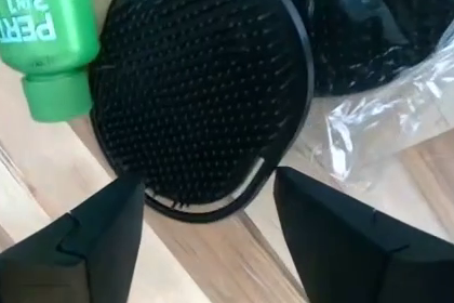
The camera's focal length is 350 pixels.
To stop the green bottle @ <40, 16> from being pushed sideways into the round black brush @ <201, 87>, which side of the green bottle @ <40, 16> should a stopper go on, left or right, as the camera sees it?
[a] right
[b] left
a

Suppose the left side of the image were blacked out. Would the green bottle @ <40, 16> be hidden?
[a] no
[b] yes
b

